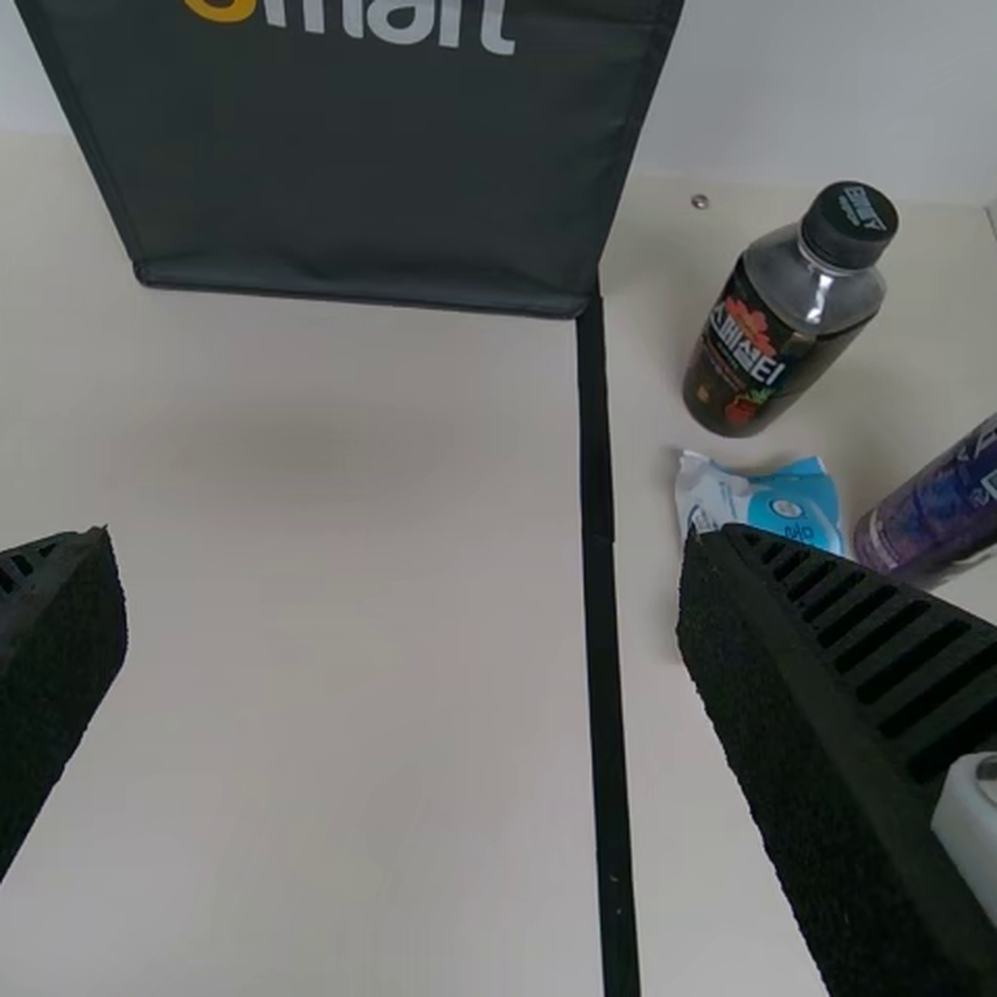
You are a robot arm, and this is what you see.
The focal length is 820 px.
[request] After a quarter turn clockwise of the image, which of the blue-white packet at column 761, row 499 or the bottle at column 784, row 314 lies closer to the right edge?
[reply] The bottle
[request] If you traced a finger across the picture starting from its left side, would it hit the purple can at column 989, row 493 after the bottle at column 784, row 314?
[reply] Yes
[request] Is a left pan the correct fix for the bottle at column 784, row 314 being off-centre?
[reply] No
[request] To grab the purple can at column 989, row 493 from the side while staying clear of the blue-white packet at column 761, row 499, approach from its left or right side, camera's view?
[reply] Right
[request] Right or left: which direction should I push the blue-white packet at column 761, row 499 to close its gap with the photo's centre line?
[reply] Left
